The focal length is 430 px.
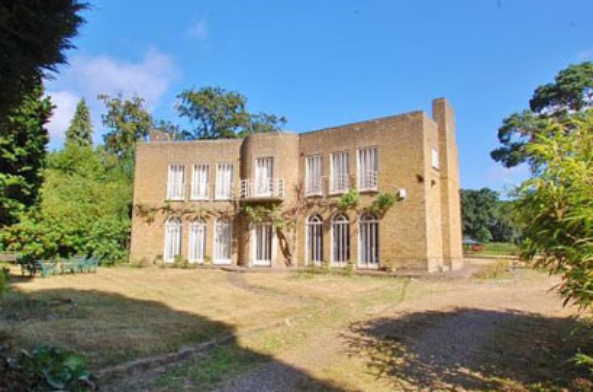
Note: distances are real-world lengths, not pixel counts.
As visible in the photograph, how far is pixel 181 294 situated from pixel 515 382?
8762 mm

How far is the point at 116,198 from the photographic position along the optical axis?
25026 millimetres

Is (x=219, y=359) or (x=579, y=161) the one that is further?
(x=219, y=359)

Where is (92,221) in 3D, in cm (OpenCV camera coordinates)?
(-1051, 131, 2183)

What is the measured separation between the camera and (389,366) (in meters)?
5.07

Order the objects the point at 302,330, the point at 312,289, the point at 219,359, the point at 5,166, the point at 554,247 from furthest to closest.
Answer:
the point at 312,289
the point at 5,166
the point at 302,330
the point at 219,359
the point at 554,247

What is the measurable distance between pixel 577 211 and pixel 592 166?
0.50m

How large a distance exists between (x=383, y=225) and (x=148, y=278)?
9727 millimetres

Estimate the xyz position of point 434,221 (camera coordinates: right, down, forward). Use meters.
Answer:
(5.89, 1.09, 18.45)

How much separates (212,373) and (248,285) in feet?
29.8

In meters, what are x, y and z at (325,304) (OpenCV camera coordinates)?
(0.63, 2.38, 9.45)

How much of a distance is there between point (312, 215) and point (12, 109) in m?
17.2

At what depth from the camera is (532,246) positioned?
4189 mm

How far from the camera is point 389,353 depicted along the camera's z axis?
18.5ft

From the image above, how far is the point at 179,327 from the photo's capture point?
6.74 metres

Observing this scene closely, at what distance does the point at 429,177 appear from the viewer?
18195mm

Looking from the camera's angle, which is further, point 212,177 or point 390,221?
point 212,177

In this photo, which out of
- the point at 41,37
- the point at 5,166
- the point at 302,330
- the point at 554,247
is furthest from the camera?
the point at 5,166

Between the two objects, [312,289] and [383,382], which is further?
[312,289]

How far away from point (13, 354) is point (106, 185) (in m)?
23.7

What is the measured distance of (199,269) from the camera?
68.0 feet

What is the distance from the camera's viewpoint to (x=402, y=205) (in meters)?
17.9

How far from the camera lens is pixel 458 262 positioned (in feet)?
65.6
